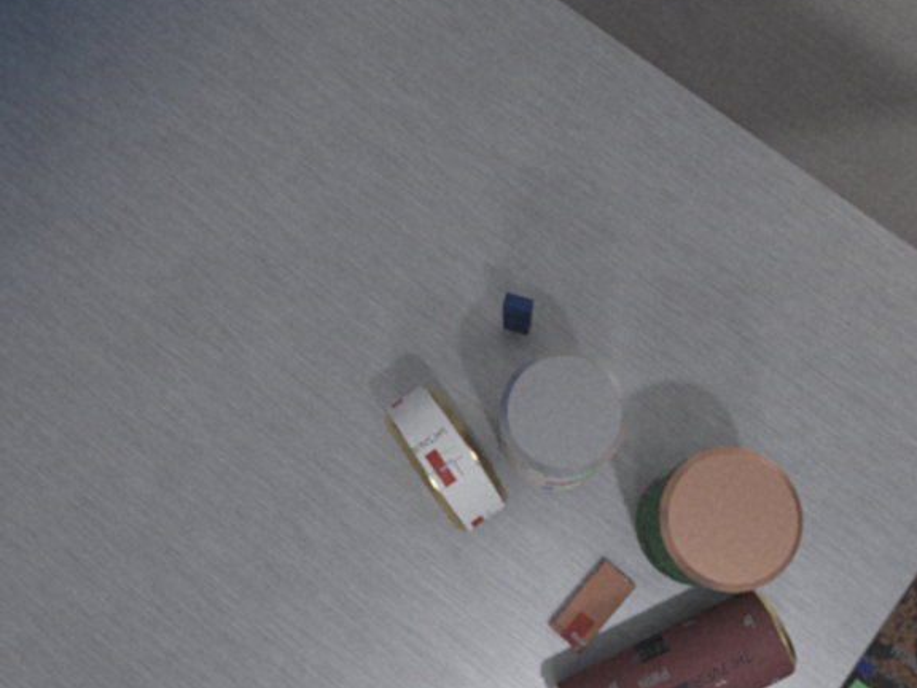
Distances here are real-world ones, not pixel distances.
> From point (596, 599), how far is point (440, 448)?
14.5 cm
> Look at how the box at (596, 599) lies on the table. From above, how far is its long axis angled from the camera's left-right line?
48°
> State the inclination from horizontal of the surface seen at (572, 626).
0°
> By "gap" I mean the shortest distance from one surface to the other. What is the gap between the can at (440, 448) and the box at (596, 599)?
7.1 cm
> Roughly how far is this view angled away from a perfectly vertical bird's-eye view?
12°
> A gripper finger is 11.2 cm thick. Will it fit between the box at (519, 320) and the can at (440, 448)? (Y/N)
N
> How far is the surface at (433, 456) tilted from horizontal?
0°
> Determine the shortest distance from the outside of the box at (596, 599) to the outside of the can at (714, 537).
1.6 cm
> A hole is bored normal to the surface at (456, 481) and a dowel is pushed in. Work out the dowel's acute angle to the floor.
64°
